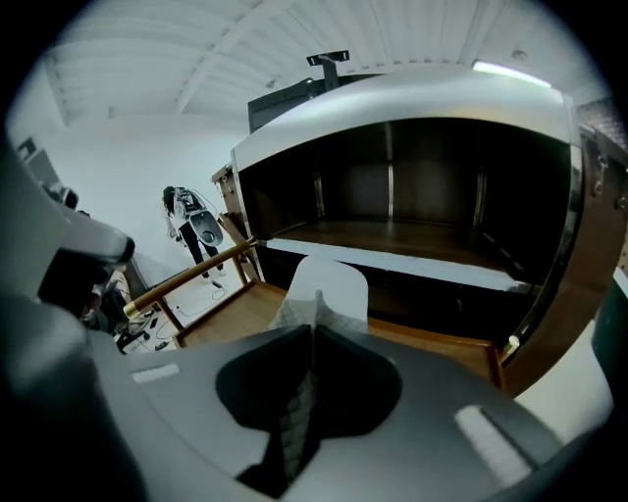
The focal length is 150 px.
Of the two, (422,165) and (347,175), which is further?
(347,175)

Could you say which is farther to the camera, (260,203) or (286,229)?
(286,229)

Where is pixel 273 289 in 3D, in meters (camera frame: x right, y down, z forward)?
(-0.120, 0.116, 0.414)

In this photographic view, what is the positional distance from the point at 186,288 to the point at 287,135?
87.95 inches

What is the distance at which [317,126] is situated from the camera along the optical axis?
0.21 metres

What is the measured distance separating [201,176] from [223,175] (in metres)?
2.60

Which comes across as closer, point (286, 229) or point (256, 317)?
point (256, 317)

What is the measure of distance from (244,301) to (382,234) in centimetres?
42.8

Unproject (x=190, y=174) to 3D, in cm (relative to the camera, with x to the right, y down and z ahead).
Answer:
(-215.8, -132.6, 196.8)

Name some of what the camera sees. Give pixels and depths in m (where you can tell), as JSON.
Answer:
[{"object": "empty shelf", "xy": [392, 235], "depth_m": 0.380}, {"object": "slipper", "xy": [329, 287]}]

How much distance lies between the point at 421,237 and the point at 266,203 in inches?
19.78

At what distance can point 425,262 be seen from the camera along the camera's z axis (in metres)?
0.23

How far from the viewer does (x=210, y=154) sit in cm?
215.1

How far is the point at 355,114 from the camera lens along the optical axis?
172 millimetres

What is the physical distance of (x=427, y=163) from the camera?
43.5 centimetres

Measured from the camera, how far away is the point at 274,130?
26.0 cm

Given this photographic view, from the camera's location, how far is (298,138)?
240 mm

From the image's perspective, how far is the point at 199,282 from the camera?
1707 millimetres
